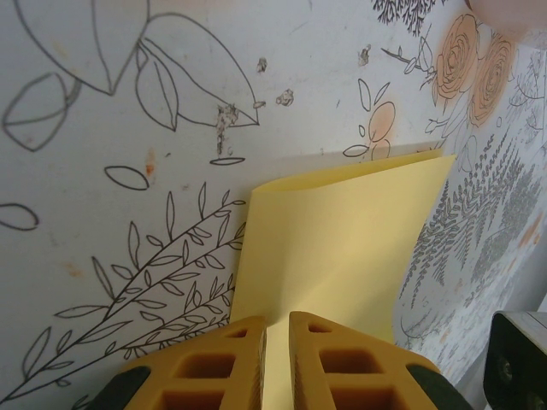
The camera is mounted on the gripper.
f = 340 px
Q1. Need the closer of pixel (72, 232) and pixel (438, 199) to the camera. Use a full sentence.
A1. Between pixel (438, 199) and pixel (72, 232), the nearer to the camera turns out to be pixel (72, 232).

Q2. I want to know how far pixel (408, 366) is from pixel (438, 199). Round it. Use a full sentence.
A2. As the crow flies, pixel (408, 366) to pixel (438, 199) is 11 centimetres.

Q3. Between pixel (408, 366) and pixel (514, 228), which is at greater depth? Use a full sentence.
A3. Of pixel (408, 366) and pixel (514, 228), the one with the larger depth is pixel (514, 228).

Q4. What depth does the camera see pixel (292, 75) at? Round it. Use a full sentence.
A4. From the viewpoint of this photo, pixel (292, 75) is 7 centimetres away.

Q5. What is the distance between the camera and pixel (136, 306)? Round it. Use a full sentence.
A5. The distance between the lens and pixel (136, 306) is 6 centimetres.

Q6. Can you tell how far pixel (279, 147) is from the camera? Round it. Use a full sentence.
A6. The camera depth at pixel (279, 147) is 7 centimetres.

